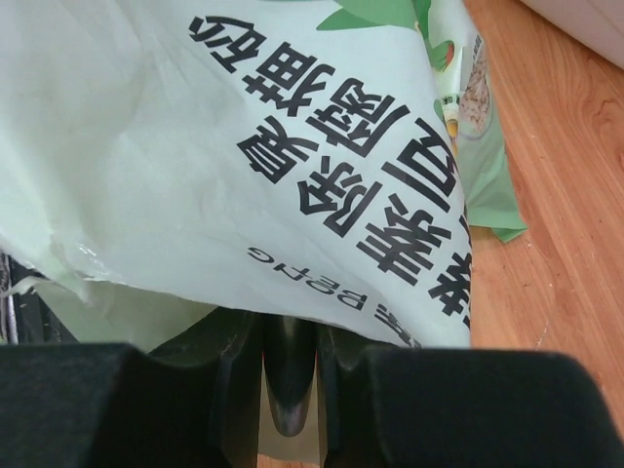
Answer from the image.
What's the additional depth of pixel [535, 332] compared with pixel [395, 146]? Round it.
4 inches.
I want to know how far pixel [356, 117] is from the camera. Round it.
6 inches.
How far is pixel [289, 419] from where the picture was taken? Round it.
Close to 4 inches.
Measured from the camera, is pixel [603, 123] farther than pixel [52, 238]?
yes
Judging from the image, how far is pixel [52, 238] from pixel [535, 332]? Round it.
Best guess: 11 inches.
